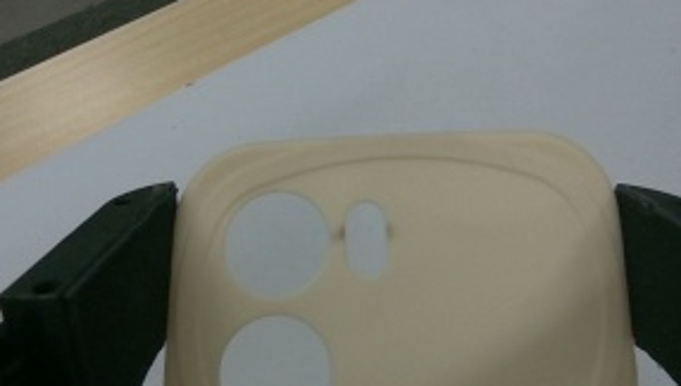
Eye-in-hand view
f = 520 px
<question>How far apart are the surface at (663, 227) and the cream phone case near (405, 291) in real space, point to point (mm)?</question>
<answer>approx. 42 mm</answer>
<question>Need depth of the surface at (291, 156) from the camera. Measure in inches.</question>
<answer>approx. 3.7 in</answer>
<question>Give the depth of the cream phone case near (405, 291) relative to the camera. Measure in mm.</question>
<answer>approx. 89 mm</answer>
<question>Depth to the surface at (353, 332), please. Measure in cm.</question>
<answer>approx. 8.9 cm</answer>
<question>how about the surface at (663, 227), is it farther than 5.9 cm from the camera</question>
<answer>yes</answer>
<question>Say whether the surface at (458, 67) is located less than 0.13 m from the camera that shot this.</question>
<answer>no</answer>
